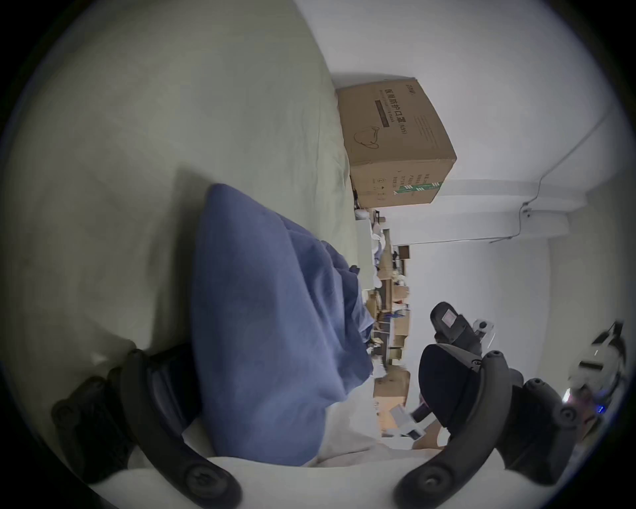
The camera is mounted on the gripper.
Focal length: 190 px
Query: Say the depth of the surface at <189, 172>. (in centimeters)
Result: 6.8 cm
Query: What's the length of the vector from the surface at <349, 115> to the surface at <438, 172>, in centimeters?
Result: 50.9 cm
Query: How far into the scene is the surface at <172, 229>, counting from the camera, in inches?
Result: 2.4 in
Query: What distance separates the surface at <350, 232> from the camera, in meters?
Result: 0.557 m
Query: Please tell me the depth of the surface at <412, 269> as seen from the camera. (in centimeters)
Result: 268.3 cm
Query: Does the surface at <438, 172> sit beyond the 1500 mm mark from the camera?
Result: nope
